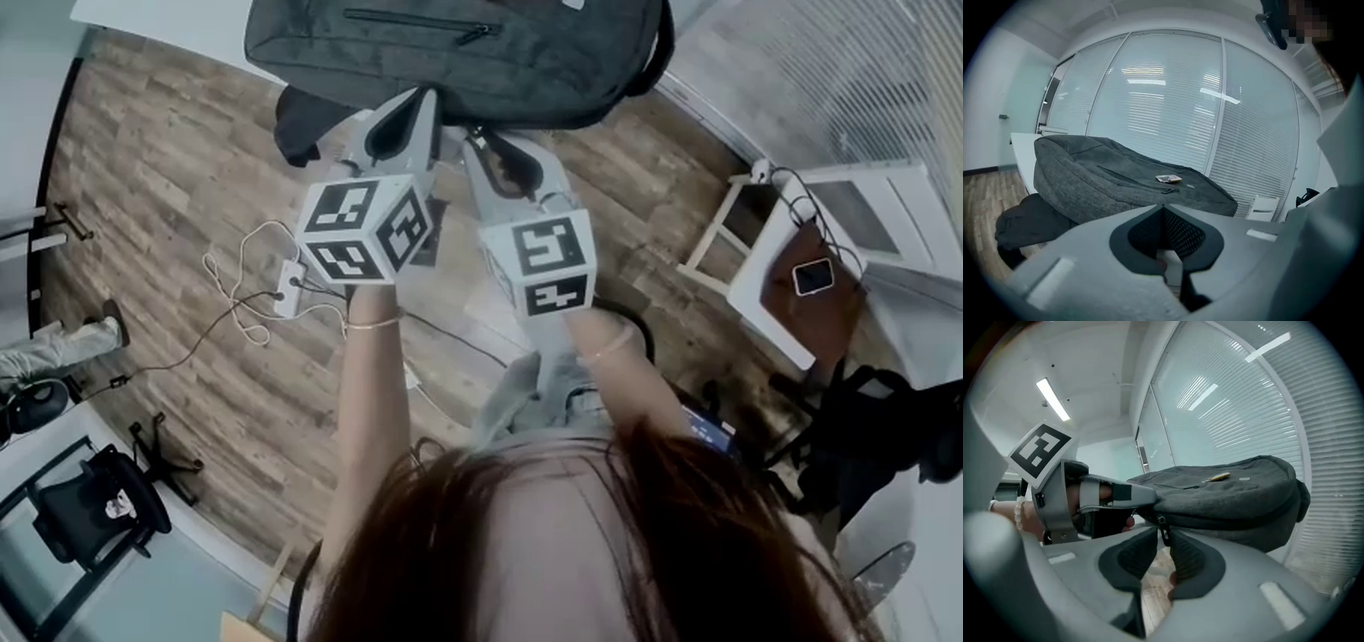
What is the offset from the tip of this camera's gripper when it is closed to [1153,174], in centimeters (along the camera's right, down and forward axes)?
(-3.8, -0.9, 16.2)

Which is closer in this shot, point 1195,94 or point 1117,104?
point 1195,94

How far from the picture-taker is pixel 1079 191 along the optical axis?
7.8 centimetres

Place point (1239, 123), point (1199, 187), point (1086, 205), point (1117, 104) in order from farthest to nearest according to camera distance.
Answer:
point (1117, 104) → point (1239, 123) → point (1199, 187) → point (1086, 205)

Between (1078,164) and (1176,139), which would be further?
(1176,139)

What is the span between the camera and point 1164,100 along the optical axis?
25.50 inches

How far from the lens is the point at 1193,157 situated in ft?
2.16

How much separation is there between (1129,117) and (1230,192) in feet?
3.26

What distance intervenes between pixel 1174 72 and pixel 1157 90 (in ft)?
0.78

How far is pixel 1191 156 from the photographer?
0.66 m

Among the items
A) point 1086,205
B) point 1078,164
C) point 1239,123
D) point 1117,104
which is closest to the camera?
point 1086,205

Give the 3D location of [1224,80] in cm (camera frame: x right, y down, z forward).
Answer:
(49.9, -64.6, 55.9)

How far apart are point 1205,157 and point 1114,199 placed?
655 millimetres

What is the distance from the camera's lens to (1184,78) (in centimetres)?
61.2

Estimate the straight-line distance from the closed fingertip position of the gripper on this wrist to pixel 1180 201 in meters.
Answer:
0.05

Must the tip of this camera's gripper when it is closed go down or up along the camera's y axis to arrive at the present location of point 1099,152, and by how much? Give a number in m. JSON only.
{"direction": "up", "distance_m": 0.068}

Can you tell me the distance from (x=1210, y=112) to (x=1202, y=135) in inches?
7.62

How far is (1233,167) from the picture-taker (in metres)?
0.61

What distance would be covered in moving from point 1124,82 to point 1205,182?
0.97 metres

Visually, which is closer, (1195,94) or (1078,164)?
(1078,164)

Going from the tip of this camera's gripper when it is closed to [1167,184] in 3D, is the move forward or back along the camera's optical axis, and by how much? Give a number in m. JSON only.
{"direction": "forward", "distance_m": 0.103}

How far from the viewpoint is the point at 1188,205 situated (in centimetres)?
14.3

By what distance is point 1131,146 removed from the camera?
0.71m

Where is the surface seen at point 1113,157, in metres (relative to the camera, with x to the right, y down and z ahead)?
(-0.124, -0.006, 0.220)

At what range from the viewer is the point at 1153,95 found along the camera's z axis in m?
0.65

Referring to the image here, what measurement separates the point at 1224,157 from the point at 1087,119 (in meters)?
1.22

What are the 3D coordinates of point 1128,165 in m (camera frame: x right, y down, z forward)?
(-0.087, 0.016, 0.228)
